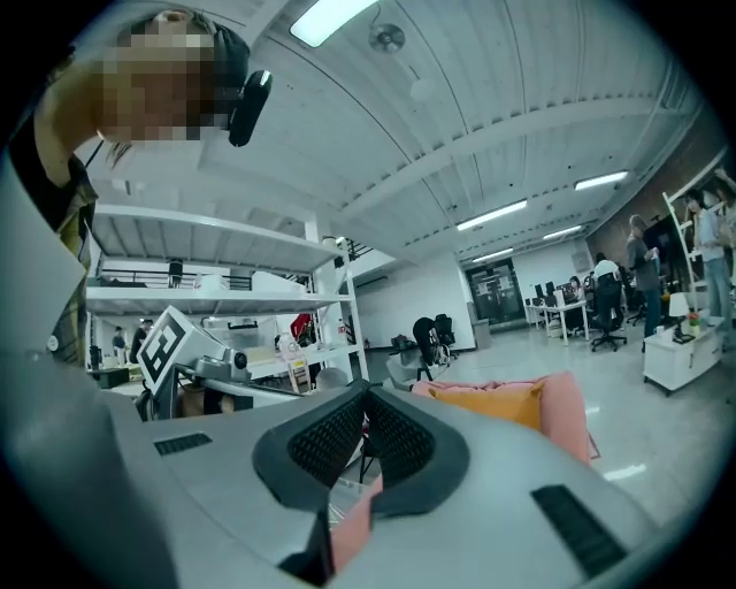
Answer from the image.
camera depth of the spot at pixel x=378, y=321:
5.4 m
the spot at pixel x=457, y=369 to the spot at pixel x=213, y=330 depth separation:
2.3 m
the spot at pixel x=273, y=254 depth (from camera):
1.3 m
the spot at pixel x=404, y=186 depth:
1.9 m
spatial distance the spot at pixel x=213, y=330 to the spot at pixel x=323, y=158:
1.9 m
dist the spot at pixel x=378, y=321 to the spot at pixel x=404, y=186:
4.0 m
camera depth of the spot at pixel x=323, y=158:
1.5 m
